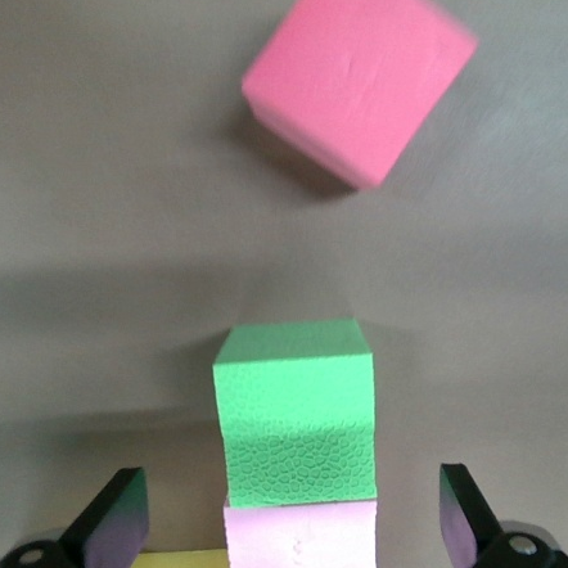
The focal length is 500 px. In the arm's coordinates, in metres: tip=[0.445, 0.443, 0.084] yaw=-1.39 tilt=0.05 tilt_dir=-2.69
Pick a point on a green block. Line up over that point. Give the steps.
Green block: at (293, 382)
Spot straight below the gripper: (296, 438)
Offset right in the picture ~ -0.001 m
Offset up in the picture ~ 0.024 m
Picture right, in the arm's axes = (cos(yaw), sin(yaw)) = (cos(-1.39), sin(-1.39)) = (0.180, -0.984)
Picture up, in the arm's axes = (-sin(yaw), cos(yaw)) = (0.984, 0.180)
Move = offset right * picture right + offset up * picture up = -0.001 * (0.180, -0.984) + 0.024 * (0.984, 0.180) = (0.023, 0.005) m
New position = tip + move = (0.445, 0.443) + (0.023, 0.005) = (0.468, 0.448) m
Length of the move = sqrt(0.023**2 + 0.005**2) = 0.024 m
Lined up already (within 0.02 m)? 0.024 >= 0.02, so no
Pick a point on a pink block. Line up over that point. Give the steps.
Pink block: at (351, 73)
Spot straight below the gripper: (296, 438)
Offset right in the picture ~ 0.021 m
Offset up in the picture ~ 0.130 m
Picture right, in the arm's axes = (cos(yaw), sin(yaw)) = (cos(-1.39), sin(-1.39)) = (0.180, -0.984)
Picture up, in the arm's axes = (-sin(yaw), cos(yaw)) = (0.984, 0.180)
Move = offset right * picture right + offset up * picture up = 0.021 * (0.180, -0.984) + 0.130 * (0.984, 0.180) = (0.132, 0.003) m
New position = tip + move = (0.445, 0.443) + (0.132, 0.003) = (0.577, 0.446) m
Length of the move = sqrt(0.132**2 + 0.003**2) = 0.132 m
Lined up already (within 0.02 m)? 0.132 >= 0.02, so no
